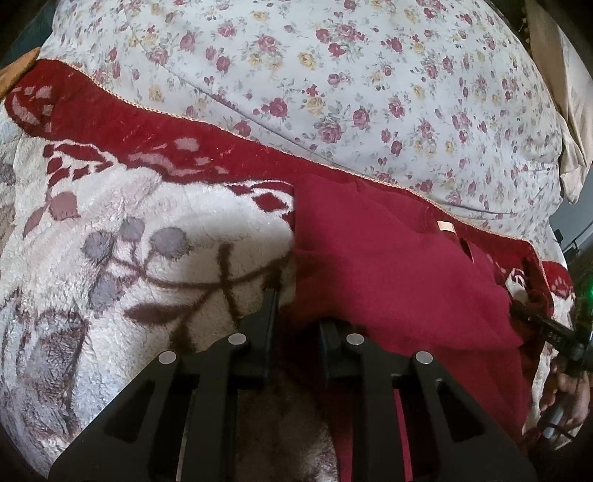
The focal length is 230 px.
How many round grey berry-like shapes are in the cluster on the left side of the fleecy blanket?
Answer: Four
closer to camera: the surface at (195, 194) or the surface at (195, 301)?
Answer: The surface at (195, 301).
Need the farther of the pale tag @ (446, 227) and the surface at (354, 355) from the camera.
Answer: The pale tag @ (446, 227).
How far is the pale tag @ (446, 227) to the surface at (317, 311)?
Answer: Roughly 0.25 m.
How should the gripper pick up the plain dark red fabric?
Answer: Pinch a fold gently and lift slowly
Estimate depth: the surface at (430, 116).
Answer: Roughly 0.26 m.
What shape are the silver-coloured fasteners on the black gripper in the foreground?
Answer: Round
